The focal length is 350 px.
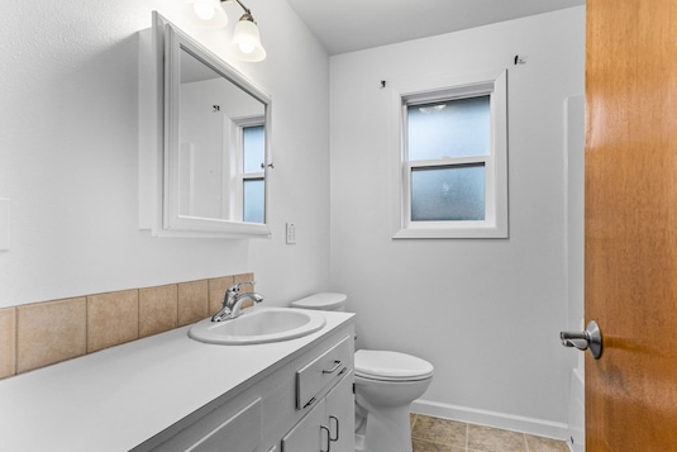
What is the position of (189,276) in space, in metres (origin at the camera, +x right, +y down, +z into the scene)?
(-0.55, 0.19, 1.27)

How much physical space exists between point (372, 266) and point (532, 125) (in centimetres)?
131

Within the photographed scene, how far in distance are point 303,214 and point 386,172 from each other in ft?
2.23

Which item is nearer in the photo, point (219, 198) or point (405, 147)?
point (219, 198)

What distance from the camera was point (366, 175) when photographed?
2.48m

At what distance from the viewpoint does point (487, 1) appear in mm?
2036

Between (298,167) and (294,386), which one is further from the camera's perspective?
(298,167)

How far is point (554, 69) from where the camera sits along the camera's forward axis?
2.10m

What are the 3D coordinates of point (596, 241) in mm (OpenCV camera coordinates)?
(521, 32, 708)

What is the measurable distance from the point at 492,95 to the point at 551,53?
361mm

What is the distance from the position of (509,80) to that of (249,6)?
1.55 metres

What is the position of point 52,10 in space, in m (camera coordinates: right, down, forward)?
(-0.71, -0.53, 0.89)

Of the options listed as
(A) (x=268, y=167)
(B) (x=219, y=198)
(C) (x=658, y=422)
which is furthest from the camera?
(A) (x=268, y=167)

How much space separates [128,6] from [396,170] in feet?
5.58

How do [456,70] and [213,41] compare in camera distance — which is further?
[456,70]

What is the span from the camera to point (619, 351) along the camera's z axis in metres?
0.59

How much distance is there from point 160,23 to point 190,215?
1.94 feet

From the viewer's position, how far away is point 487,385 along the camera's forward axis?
2.15m

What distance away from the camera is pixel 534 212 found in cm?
210

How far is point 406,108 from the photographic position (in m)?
2.52

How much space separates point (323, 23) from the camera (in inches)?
88.6

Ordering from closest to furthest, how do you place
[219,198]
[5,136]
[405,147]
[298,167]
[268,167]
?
[5,136], [219,198], [268,167], [298,167], [405,147]

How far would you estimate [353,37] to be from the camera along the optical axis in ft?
7.86
